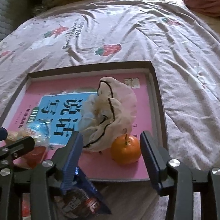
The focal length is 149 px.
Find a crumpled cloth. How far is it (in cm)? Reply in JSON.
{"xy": [114, 113], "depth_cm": 18.5}
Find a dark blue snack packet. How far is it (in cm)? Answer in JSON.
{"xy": [82, 198], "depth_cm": 12.3}
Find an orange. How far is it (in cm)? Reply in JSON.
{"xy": [126, 149], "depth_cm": 16.9}
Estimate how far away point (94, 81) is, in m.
0.308
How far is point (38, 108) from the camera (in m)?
0.283
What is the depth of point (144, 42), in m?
0.391
